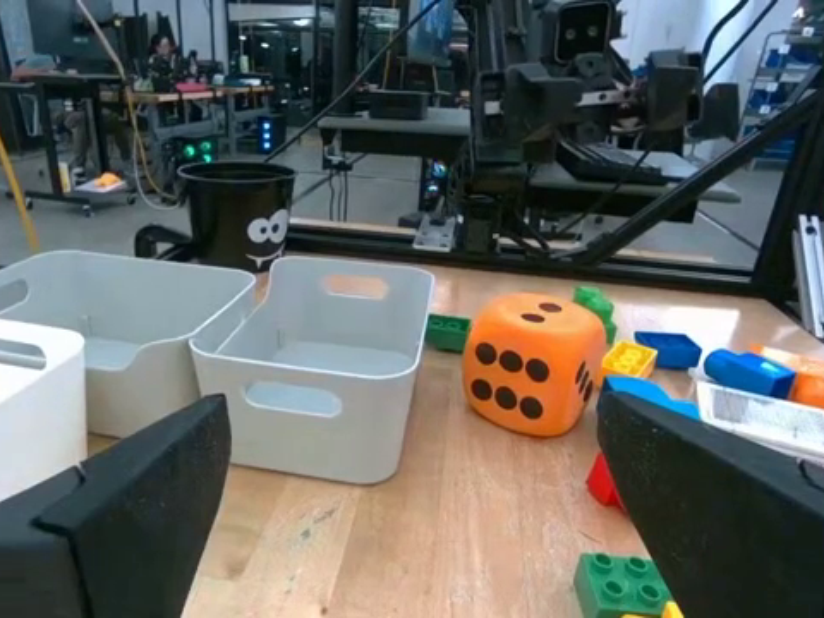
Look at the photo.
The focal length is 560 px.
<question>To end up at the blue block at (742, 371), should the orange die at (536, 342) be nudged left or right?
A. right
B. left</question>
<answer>A.</answer>
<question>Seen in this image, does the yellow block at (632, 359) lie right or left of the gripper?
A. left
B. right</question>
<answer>B.</answer>
